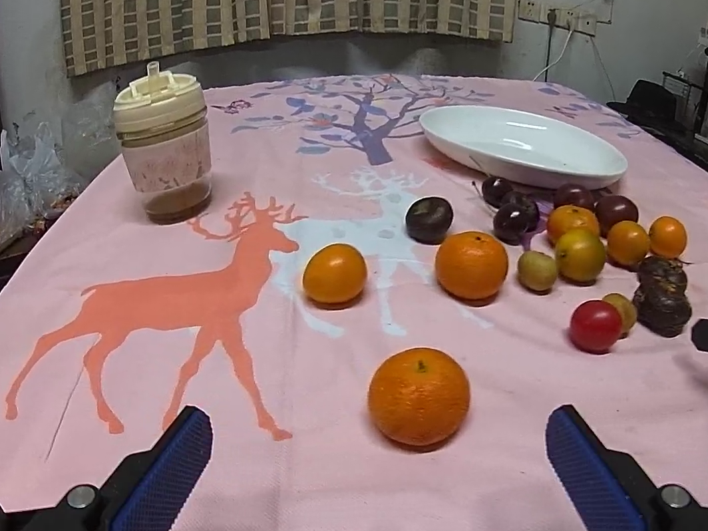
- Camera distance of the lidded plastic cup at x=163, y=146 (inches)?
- 11 inches
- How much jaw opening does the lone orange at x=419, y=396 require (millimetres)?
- 43 millimetres
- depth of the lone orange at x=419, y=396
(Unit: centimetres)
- 16 centimetres
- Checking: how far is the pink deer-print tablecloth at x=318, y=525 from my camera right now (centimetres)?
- 14 centimetres
